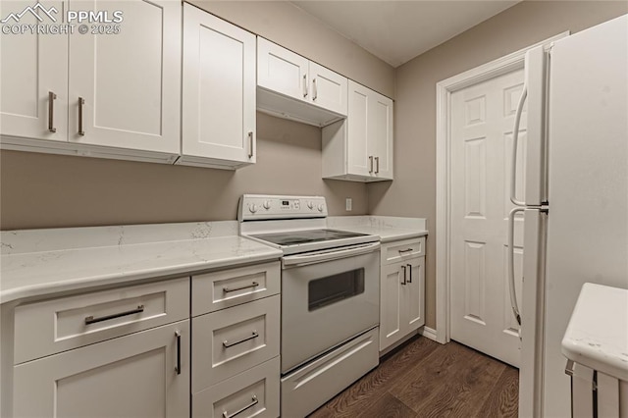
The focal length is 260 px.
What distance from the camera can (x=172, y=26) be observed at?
128 cm

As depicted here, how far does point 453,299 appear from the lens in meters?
2.22

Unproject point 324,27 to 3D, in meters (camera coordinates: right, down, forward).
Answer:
(0.08, -1.44, 2.05)

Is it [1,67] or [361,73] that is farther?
[361,73]

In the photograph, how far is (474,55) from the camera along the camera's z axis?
2.04 meters

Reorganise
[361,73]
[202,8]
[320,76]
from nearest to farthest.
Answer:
[202,8] < [320,76] < [361,73]

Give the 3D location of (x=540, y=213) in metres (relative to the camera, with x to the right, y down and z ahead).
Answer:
(0.85, 0.02, 0.97)

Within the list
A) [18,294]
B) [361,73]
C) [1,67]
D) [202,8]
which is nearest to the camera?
[18,294]

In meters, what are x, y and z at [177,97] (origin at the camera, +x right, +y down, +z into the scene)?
(-0.69, -0.56, 1.31)

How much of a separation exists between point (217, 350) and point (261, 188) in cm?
113

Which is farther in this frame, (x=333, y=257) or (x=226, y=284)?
(x=333, y=257)

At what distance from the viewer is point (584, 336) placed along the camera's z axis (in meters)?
0.50

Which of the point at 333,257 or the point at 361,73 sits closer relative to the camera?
the point at 333,257

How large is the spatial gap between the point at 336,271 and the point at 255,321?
55cm

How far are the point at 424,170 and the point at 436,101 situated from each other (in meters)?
0.60

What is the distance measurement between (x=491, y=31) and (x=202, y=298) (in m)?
2.63

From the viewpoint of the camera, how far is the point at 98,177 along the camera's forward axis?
1.34 metres

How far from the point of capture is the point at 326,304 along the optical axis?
1.54m

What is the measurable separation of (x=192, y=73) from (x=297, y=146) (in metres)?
0.99

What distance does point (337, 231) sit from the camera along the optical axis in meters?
2.12

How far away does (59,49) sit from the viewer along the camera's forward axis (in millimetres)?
1030

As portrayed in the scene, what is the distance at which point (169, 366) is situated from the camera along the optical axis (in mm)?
1022

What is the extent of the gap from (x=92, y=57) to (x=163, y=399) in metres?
1.44
